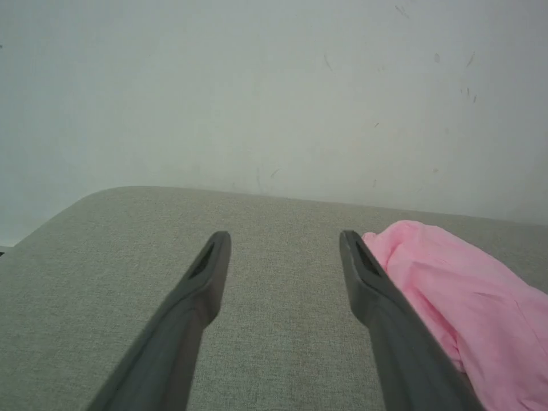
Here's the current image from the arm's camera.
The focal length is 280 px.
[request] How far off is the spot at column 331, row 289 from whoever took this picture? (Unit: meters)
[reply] Its depth is about 0.294 meters.
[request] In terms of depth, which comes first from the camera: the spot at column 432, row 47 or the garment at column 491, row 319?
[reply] The garment at column 491, row 319.
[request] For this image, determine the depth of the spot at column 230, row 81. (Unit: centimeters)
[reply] I'd estimate 55.3 centimeters.
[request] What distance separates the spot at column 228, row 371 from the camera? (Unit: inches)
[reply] It's about 8.8 inches away.
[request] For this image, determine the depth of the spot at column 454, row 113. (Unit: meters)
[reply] 0.530 meters.
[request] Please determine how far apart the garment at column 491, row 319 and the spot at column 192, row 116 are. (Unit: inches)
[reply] About 23.2 inches, straight-line.
